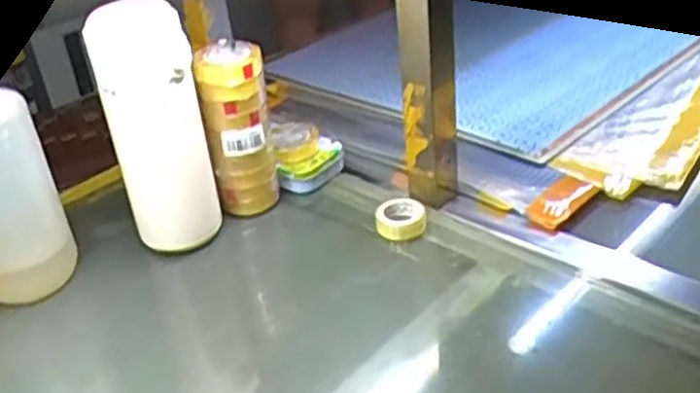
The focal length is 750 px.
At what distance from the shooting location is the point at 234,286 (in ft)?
1.98

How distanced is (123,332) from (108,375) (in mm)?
41

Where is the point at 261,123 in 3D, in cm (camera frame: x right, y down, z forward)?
(-6.5, -5.4, 54.6)

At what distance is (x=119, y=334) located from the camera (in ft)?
1.88

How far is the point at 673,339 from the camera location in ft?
1.47

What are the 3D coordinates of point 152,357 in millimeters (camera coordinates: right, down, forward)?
(-158, 129, 599)

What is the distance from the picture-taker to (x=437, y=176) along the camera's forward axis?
55.2cm

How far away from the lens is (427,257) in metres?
0.52

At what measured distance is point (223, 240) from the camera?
0.57 meters

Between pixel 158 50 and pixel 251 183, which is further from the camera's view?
pixel 251 183

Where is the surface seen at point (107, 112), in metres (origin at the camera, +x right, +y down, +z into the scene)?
(-0.164, -0.057, 0.505)

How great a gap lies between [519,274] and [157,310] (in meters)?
0.28

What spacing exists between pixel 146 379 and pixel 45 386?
7.8cm

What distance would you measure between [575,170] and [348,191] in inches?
7.00

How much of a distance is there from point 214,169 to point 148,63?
0.11 metres

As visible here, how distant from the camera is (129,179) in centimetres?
53.2

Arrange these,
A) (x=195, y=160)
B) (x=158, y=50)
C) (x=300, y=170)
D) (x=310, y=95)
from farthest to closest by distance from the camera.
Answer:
(x=310, y=95) → (x=300, y=170) → (x=195, y=160) → (x=158, y=50)

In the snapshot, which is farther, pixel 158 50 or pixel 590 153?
pixel 590 153

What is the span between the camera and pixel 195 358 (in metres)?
0.62

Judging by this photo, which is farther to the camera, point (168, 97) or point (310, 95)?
point (310, 95)

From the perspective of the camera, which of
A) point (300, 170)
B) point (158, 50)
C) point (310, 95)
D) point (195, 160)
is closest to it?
point (158, 50)

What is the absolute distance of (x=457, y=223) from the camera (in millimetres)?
547

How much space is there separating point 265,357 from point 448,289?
0.20 metres
